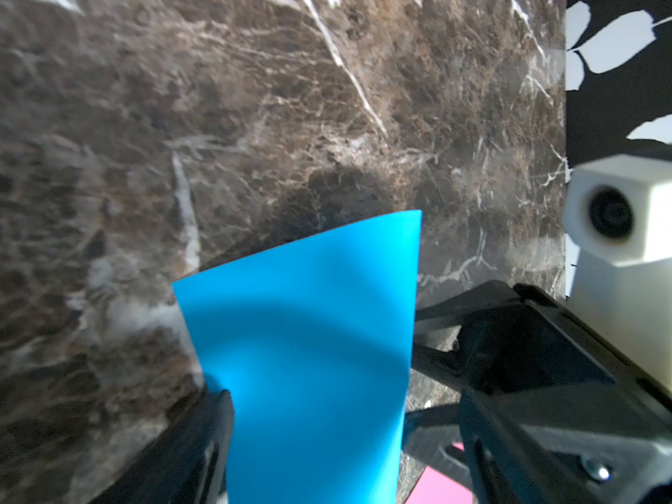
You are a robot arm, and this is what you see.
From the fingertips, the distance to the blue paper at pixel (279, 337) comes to 31 mm.
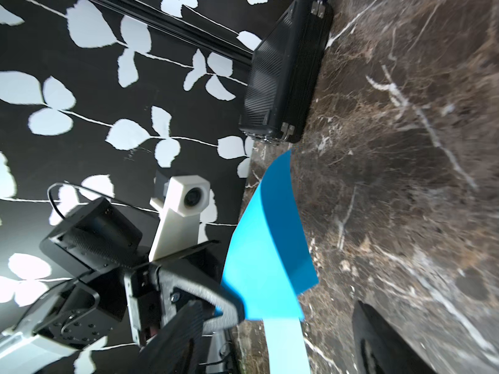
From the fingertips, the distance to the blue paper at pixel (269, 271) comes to 33 mm.
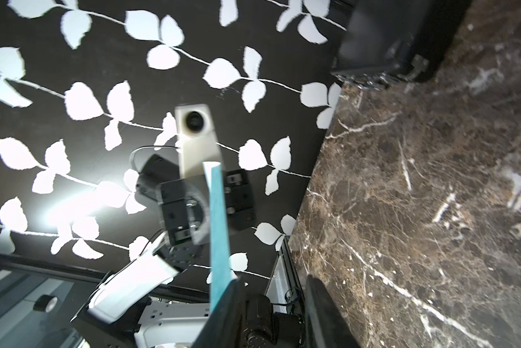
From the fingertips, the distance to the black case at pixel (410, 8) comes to 384 mm.
